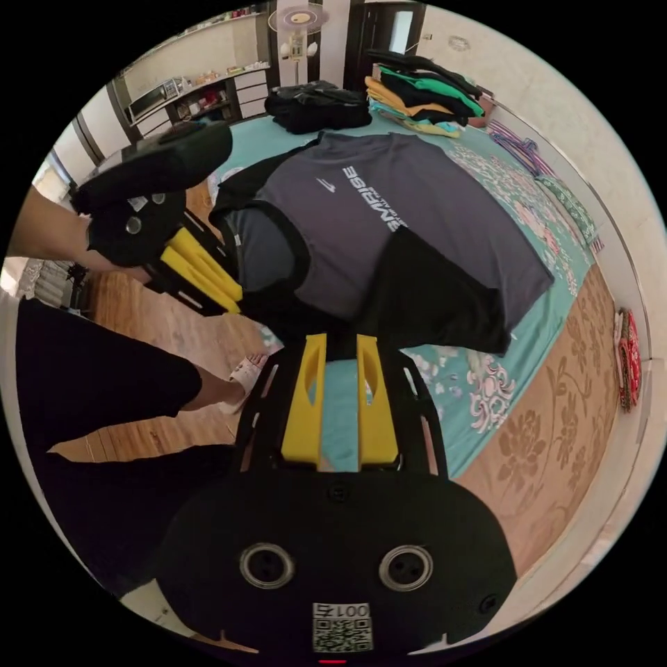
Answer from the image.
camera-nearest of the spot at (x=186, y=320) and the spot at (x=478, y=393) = The spot at (x=478, y=393).
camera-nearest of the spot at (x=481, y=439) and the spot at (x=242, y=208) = The spot at (x=481, y=439).
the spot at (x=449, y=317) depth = 31.0 centimetres.
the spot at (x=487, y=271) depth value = 35.3 centimetres.
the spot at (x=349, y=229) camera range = 33.4 centimetres.
